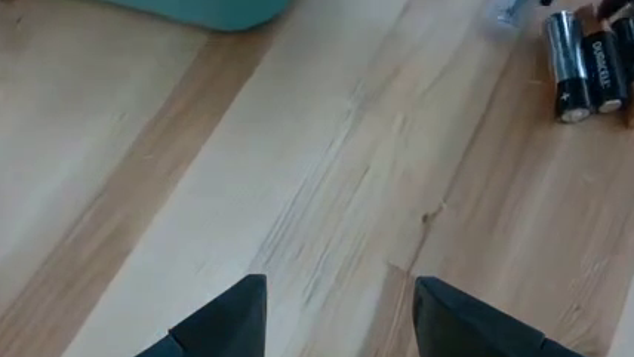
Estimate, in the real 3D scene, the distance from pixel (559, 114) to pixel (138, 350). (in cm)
Best guess: 19.1 cm.
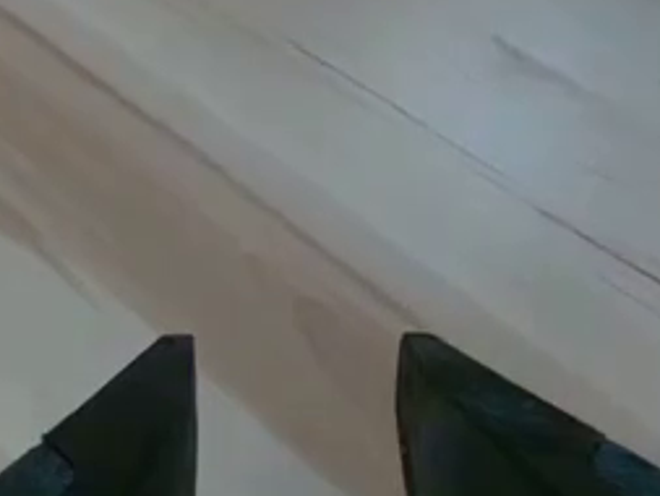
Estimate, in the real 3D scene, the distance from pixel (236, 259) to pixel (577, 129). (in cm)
Best guess: 7.0 cm.
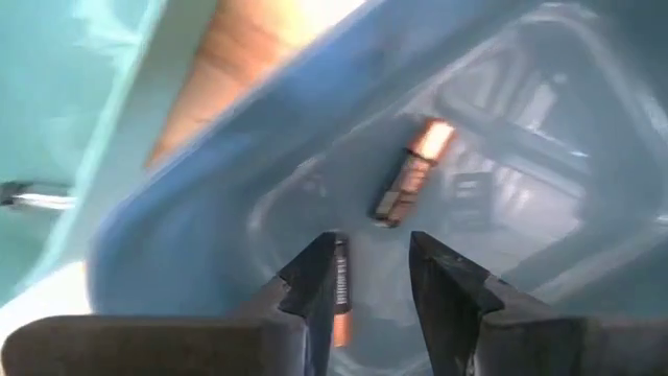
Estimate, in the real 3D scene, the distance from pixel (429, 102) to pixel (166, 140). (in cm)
Best guess: 12.3 cm.
